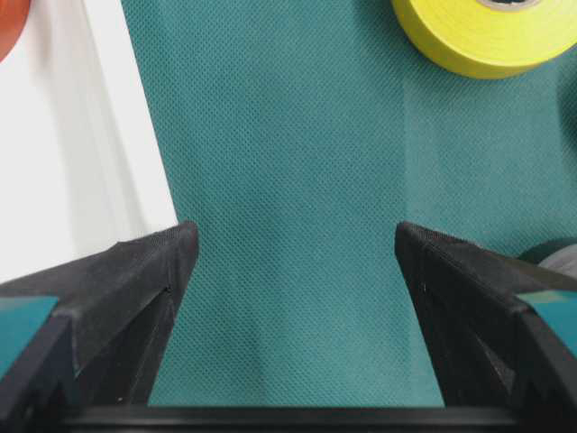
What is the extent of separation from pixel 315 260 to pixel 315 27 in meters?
0.085

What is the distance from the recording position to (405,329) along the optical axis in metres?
0.209

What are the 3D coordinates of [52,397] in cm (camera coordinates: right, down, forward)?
(-3.5, 2.9, 8.8)

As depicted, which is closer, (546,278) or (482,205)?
(546,278)

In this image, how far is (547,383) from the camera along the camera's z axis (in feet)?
0.277

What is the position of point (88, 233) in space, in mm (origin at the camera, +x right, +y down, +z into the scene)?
(-67, 7, 202)

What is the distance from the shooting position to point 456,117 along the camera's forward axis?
211mm

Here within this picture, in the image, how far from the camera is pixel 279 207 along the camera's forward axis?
0.207 meters

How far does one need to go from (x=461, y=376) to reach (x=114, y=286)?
0.247 feet

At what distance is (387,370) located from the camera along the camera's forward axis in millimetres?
208

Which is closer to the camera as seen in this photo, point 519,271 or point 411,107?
point 519,271

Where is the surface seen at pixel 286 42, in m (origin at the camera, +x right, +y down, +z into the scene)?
(0.003, -0.062, 0.208)

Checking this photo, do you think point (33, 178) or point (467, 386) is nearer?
point (467, 386)

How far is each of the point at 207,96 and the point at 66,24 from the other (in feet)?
0.182

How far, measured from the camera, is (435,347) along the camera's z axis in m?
0.134

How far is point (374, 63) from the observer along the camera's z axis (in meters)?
0.210

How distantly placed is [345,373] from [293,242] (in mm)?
51

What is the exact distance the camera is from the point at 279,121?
20.8 centimetres

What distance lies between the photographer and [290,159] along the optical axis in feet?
0.682

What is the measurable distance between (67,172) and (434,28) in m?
0.135

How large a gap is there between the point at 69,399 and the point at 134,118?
93 millimetres
